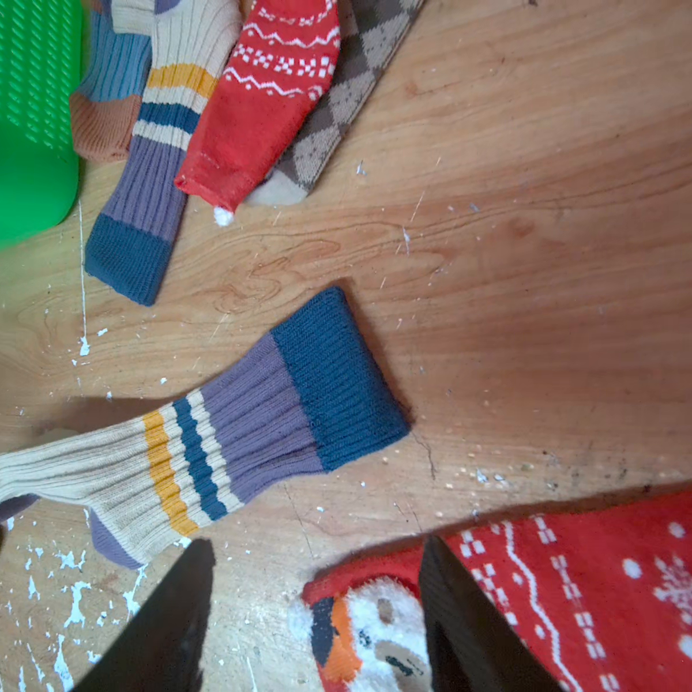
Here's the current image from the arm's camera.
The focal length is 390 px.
Which way would you flick the red sock at (277, 75), right or left from the camera's view, to shrink its gap to the striped sock at (131, 239)? Return JSON.
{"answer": "left"}
Moving the striped sock at (131, 239) only sideways to close the gap with the red sock at (277, 75), does it go right or left? Return JSON.
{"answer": "right"}
In top-left-origin pixel coordinates, is the y of the striped sock at (131, 239) minus the y of the red sock at (277, 75) positive or negative? Return JSON.
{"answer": "positive"}
